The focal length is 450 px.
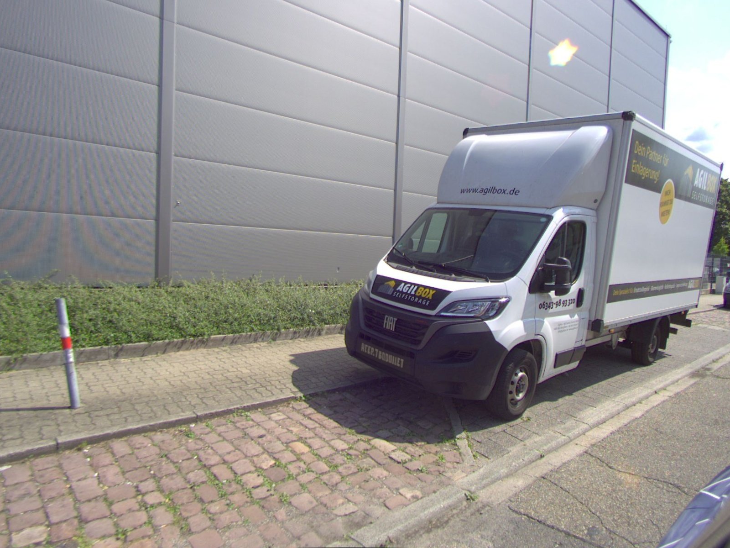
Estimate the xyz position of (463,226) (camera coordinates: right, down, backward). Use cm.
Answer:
(141, -66, -649)

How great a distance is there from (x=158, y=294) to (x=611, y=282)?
6.04 meters

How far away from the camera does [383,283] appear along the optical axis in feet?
16.2

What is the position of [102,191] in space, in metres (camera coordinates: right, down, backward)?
(-3.85, -1.16, -6.51)

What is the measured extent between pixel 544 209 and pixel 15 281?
6.69m

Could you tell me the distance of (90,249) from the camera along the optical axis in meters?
6.46

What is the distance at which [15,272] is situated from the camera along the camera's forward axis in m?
5.92

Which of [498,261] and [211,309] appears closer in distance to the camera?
[498,261]

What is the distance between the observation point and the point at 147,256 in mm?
6942

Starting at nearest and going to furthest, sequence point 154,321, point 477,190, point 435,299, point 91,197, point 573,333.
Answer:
point 435,299, point 573,333, point 477,190, point 154,321, point 91,197

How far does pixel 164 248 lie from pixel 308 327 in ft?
8.45

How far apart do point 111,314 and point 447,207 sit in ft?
14.4

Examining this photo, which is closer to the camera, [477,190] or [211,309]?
[477,190]

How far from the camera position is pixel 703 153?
6878 mm

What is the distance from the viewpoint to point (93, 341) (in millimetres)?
5141

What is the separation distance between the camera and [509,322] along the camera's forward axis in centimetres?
421

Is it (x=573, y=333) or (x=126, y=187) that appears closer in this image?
(x=573, y=333)

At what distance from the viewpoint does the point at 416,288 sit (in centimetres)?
455

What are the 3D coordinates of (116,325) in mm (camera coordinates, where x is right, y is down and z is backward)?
(-3066, 609, -5508)

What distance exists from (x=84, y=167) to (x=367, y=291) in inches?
179

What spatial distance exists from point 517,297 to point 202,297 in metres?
4.62

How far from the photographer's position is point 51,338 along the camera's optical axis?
5.03 m

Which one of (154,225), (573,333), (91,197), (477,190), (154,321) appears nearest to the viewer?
(573,333)
